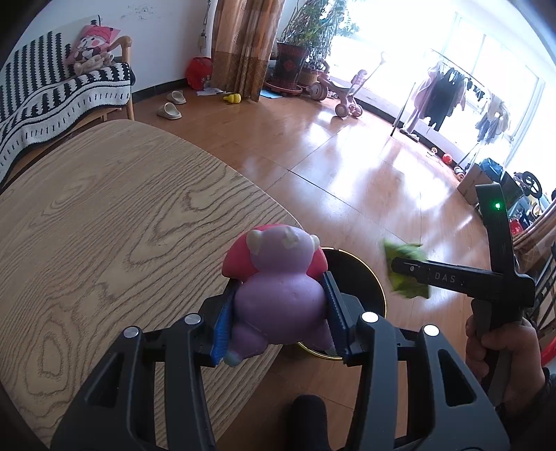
| pixel x=232, y=207 distance from viewpoint | 226 mm |
| pixel x=118, y=328 z-depth | 118 mm |
| front-most of pixel x=424, y=152, pixel x=285, y=177 | pixel x=285, y=177 |
| more distant: pixel x=235, y=195 or pixel x=252, y=123 | pixel x=252, y=123 |
| camera depth of pixel x=167, y=178 | 233 mm |
| real distance pixel x=118, y=328 to pixel x=235, y=195 | 184 mm |
